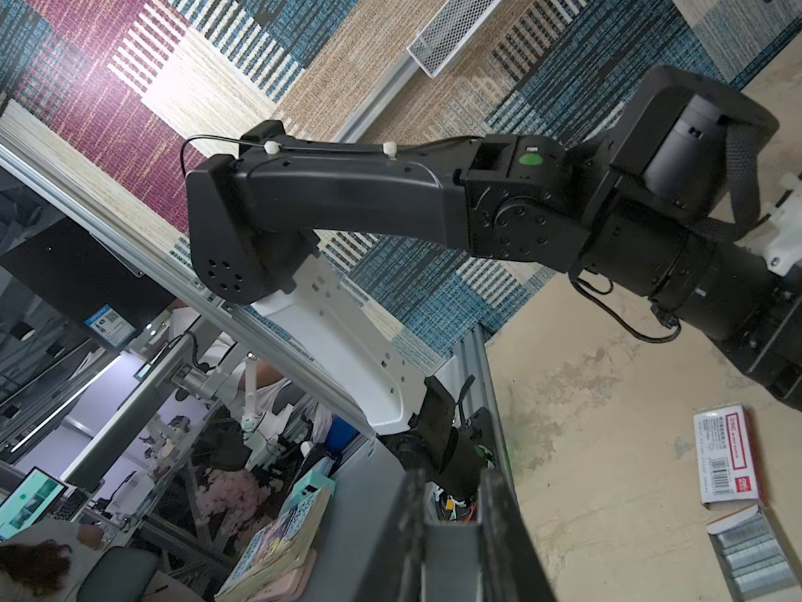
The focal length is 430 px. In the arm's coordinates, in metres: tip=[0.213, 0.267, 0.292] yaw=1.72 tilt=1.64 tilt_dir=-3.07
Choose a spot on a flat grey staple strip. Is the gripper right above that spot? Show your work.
Flat grey staple strip: at (453, 576)
Where the gripper would land: below the picture
Error right in the picture ≈ -0.001 m
Error up in the picture ≈ -0.014 m (measured parallel to the ground, though from here the point appears above the landing spot)
Picture right, in the arm's axes = (cos(yaw), sin(yaw)) = (cos(1.72), sin(1.72)) = (-0.149, 0.989)
Picture up, in the arm's axes = (-sin(yaw), cos(yaw)) = (-0.989, -0.149)
Move = error right · picture right + error up · picture up = -0.001 · (-0.149, 0.989) + (-0.014) · (-0.989, -0.149) = (0.014, 0.001) m
Goal = tip + move = (0.213, 0.267) + (0.014, 0.001) = (0.227, 0.268) m
Distance to move = √(0.014² + 0.001²) = 0.014 m
Lined up (within 0.02 m)? 0.014 < 0.02, so yes
